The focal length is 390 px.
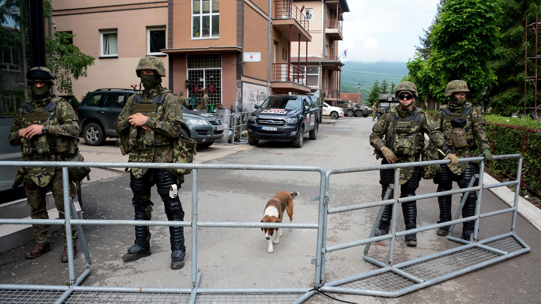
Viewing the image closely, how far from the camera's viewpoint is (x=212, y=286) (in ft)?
11.5

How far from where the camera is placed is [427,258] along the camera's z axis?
160 inches

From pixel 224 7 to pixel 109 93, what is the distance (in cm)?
810

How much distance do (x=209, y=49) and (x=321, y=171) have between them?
15.9 metres

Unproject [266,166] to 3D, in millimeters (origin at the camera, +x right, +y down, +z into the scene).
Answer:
(-36, 119, 3184)

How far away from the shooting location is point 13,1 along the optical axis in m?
5.30

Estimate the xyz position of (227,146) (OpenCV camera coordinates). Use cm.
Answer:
(-149, -18, 1344)

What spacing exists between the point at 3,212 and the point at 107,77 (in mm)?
17668

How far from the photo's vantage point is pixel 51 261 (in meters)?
4.01

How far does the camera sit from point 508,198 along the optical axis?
6812 millimetres

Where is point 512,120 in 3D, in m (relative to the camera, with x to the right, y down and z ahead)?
(5.75, -0.75, 9.21)

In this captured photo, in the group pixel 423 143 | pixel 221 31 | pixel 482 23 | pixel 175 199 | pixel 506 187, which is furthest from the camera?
pixel 221 31

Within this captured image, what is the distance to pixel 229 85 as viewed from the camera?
61.9 ft

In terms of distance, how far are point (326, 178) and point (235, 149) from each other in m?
9.63

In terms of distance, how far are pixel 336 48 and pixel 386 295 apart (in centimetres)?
4990

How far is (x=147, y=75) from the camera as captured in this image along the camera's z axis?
12.8 ft

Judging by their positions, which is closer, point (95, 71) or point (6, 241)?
point (6, 241)

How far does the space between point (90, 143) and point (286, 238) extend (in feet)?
32.9

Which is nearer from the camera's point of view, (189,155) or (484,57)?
(189,155)

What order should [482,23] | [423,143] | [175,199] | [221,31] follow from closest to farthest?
[175,199] → [423,143] → [482,23] → [221,31]

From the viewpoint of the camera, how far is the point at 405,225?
4961 mm

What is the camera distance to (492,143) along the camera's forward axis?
9547 millimetres

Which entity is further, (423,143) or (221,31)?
(221,31)
